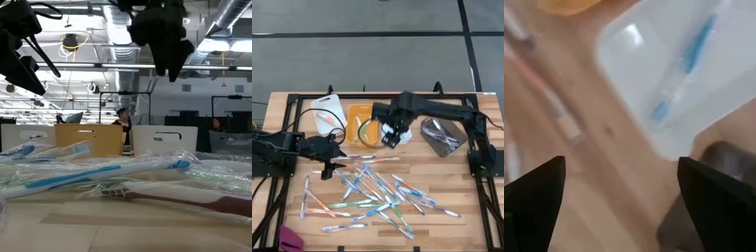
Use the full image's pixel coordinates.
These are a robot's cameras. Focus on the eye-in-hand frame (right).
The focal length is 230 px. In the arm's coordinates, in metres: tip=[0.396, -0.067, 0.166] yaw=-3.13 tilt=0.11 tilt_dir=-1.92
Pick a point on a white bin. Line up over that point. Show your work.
White bin: at (705, 63)
Where the gripper would land: (603, 106)
Offset right in the image ~ 0.118 m
Offset up in the image ~ 0.053 m
Image right, in the arm's axes = (cos(yaw), sin(yaw)) = (cos(-3.13), sin(-3.13)) = (-1.000, -0.012)
Image up, in the arm's axes = (-sin(yaw), cos(yaw)) = (0.012, -1.000)
Move = offset right * image right + offset up * image up = 0.118 * (-1.000, -0.012) + 0.053 * (0.012, -1.000) = (-0.117, -0.054) m
New position = tip + move = (0.396, -0.067) + (-0.117, -0.054) = (0.279, -0.121) m
Length of the move = sqrt((-0.117)**2 + (-0.054)**2) = 0.129 m
Lined up before moving (within 0.02 m)? 0.129 >= 0.02, so no
